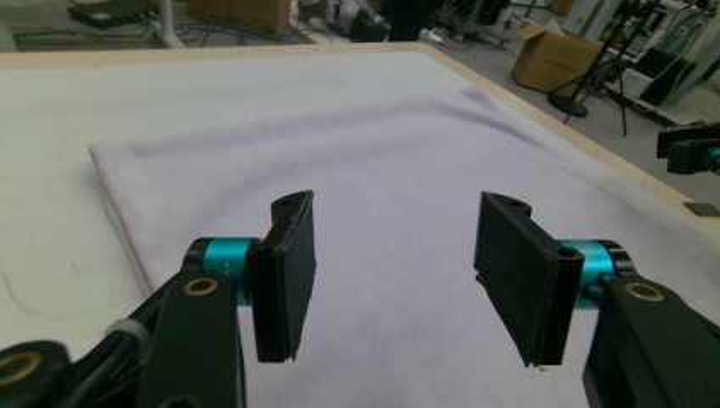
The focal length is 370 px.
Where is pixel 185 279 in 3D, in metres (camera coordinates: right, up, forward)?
(-0.031, -0.014, 0.067)

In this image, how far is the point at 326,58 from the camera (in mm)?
425

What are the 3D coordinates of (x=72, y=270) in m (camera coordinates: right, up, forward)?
(-0.131, -0.030, 0.167)

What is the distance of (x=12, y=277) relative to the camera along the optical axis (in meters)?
0.159

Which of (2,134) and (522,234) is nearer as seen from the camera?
(522,234)

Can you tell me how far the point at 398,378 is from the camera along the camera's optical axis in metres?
0.167

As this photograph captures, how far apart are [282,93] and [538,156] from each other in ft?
0.846

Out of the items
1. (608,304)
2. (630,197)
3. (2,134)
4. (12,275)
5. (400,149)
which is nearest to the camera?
(608,304)

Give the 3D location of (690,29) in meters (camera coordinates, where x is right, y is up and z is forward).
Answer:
(2.346, 1.237, 2.614)

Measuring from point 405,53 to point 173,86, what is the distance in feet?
1.048

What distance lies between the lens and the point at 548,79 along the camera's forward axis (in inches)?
99.01

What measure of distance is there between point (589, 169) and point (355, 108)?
24.6 cm

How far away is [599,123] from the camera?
92.95 inches

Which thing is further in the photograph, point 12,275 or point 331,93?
point 331,93

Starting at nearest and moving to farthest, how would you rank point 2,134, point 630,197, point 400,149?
point 2,134 < point 400,149 < point 630,197

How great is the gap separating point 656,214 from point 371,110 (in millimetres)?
283

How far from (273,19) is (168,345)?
2330 mm

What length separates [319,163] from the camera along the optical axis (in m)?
0.273

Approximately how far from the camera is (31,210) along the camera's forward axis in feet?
0.609

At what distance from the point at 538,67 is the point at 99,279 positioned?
9.305 ft

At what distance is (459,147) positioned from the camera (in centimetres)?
34.3

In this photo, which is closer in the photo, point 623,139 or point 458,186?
point 458,186

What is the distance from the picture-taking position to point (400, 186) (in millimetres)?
275
